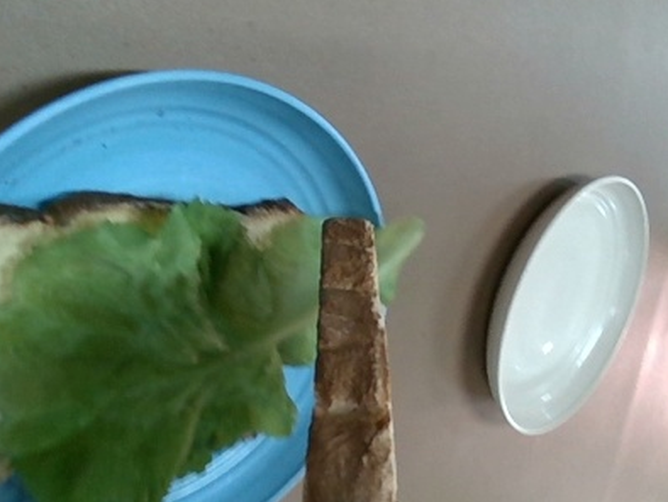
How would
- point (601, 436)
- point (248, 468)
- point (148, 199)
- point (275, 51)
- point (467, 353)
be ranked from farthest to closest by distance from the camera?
point (601, 436)
point (467, 353)
point (248, 468)
point (275, 51)
point (148, 199)

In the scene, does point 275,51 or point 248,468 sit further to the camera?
point 248,468

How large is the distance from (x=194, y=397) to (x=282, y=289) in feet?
0.175

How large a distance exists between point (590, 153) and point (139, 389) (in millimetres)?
368

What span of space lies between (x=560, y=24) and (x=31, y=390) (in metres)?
0.348

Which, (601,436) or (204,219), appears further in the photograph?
(601,436)

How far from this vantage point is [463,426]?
45.6 centimetres

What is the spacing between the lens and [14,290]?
0.204 metres

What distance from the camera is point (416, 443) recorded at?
16.56 inches

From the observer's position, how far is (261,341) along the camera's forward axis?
25.2 centimetres

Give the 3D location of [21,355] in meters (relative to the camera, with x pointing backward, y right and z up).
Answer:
(-0.206, -0.094, -0.032)

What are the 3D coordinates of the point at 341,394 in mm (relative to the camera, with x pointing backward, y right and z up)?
(-134, 2, -29)

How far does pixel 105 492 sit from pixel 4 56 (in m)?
0.142

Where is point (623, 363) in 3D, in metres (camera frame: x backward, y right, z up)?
(-0.633, 0.292, -0.113)

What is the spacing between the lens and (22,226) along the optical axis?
0.671 ft

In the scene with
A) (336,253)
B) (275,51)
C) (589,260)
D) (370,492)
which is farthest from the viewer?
(589,260)

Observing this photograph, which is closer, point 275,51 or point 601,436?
point 275,51

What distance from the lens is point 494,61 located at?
364mm

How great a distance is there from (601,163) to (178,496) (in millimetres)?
373

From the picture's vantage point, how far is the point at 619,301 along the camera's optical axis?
535 millimetres

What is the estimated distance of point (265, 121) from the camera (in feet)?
0.861

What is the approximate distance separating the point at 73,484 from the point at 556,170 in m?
0.351

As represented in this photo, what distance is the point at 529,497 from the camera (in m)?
0.574
